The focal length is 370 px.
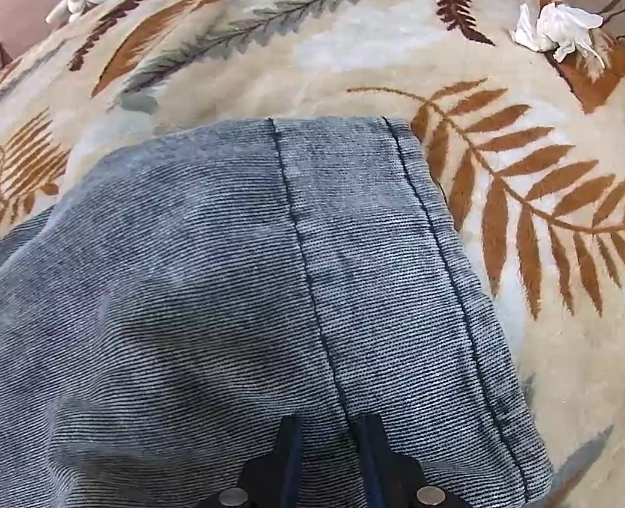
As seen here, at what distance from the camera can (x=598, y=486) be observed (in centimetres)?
9.2

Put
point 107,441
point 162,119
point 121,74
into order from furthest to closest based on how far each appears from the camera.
point 121,74 > point 162,119 > point 107,441

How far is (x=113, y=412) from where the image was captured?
3.88 inches

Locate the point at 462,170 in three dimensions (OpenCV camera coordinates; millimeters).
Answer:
(67, -41, 157)

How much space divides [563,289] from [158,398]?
0.521ft

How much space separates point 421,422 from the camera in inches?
4.14

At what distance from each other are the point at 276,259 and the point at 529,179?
4.92 inches

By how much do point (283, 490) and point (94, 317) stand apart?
92 mm

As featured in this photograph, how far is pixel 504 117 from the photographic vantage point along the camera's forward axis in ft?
0.564

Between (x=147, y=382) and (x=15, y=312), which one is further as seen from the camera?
(x=15, y=312)

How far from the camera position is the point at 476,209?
0.148 metres

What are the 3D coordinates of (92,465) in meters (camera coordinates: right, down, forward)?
(-0.072, 0.063, 0.088)

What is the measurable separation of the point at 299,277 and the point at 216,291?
2.8 cm

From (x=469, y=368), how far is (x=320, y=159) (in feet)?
0.304

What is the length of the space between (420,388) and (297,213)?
0.072 meters

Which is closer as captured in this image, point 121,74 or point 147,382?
point 147,382

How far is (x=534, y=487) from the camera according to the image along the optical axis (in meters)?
0.088

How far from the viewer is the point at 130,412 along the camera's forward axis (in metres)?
0.099

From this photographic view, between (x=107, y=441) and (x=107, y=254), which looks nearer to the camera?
(x=107, y=441)

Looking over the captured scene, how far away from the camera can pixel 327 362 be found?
0.113m

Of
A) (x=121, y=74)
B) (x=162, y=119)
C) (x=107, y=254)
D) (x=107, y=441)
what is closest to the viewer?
(x=107, y=441)

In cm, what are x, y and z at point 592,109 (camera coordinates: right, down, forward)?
(17.3, -10.4, 17.3)

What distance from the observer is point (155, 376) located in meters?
0.102
